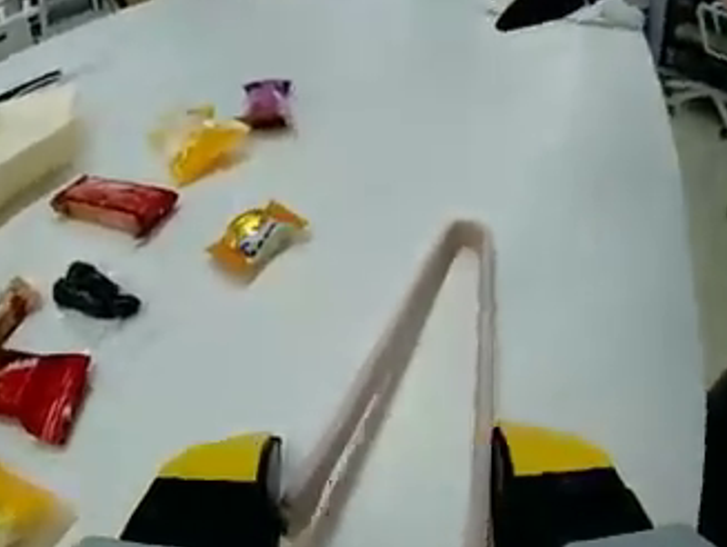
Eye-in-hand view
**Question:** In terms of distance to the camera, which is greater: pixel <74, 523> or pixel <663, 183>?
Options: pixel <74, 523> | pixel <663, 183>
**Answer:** pixel <663, 183>

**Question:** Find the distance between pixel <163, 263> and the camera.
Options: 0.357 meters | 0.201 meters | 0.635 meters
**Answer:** 0.201 meters

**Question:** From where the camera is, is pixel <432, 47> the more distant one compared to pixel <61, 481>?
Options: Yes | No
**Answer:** Yes

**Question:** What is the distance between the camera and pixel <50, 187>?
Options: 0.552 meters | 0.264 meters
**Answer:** 0.264 meters

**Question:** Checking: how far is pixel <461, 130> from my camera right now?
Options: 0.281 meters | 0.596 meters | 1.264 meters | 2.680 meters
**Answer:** 0.281 meters

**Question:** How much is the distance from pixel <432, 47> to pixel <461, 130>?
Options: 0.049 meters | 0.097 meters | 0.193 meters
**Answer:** 0.193 meters

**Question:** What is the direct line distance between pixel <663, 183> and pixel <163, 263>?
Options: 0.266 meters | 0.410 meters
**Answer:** 0.266 meters

